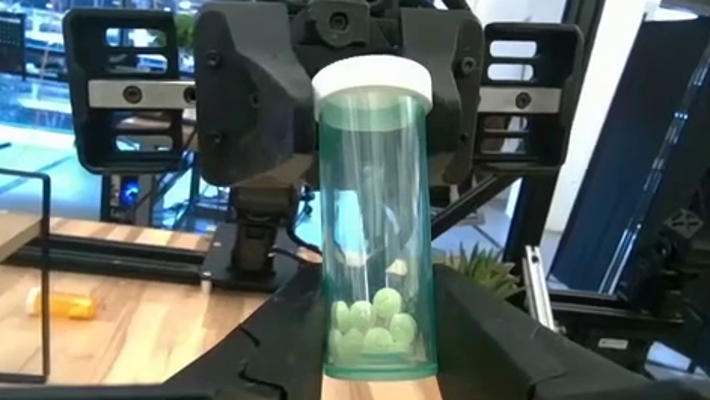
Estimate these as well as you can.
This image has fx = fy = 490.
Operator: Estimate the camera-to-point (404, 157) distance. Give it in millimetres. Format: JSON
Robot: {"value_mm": 98}
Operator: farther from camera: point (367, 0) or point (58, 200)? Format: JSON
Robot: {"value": "point (58, 200)"}
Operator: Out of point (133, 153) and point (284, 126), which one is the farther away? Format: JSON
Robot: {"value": "point (133, 153)"}
